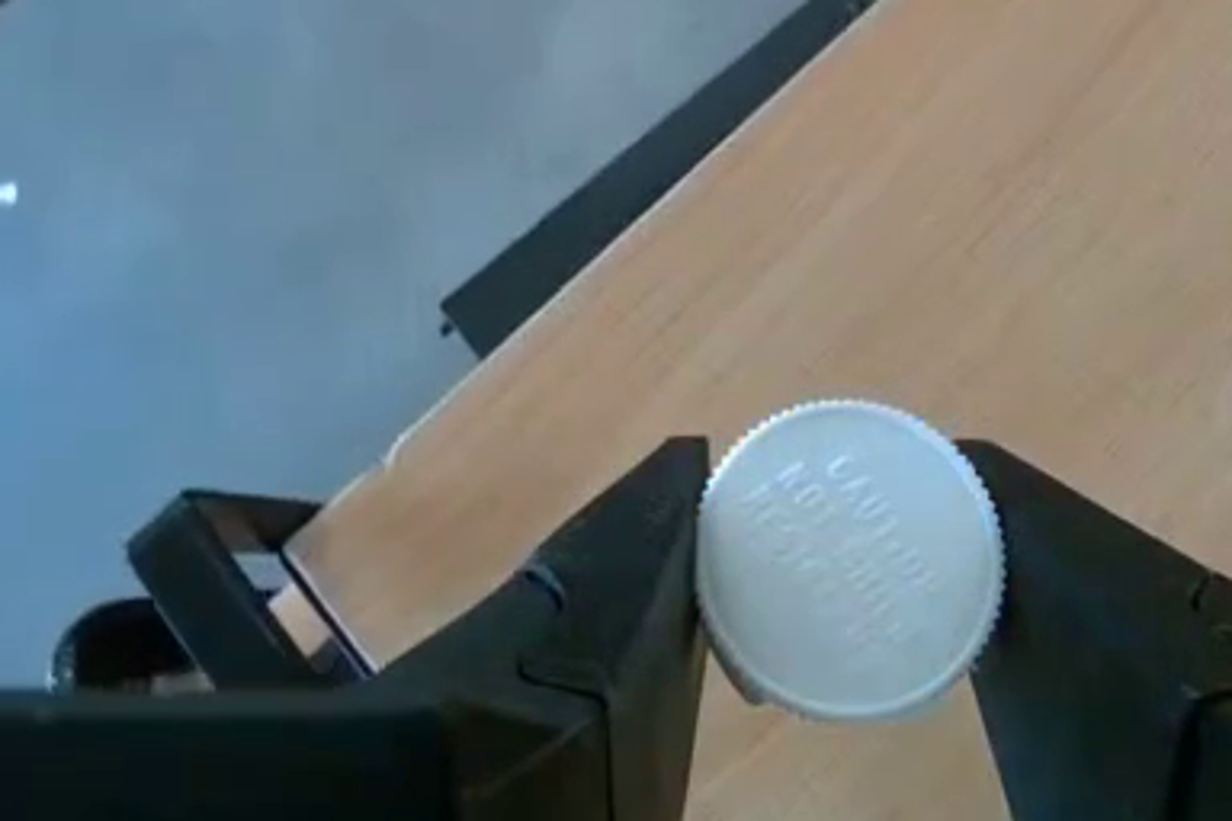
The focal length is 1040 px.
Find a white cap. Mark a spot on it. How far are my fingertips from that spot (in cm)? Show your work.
Where the fingertips would meet: pixel (848, 492), depth ≈ 11.0 cm
White cap: pixel (848, 546), depth ≈ 9.0 cm
Ahead = object depth - fingertip depth = 9.0 - 11.0 = -2.0 cm
Right of the fingertips ≈ -0.2 cm
Down from the fingertips ≈ 0.1 cm
Straight-line distance = √(ahead² + right² + down²) = √((-2.0)² + (-0.2)² + 0.1²) = 2.0 cm
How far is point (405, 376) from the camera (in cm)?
125.4
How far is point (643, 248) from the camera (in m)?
0.168
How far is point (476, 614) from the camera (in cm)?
6.8
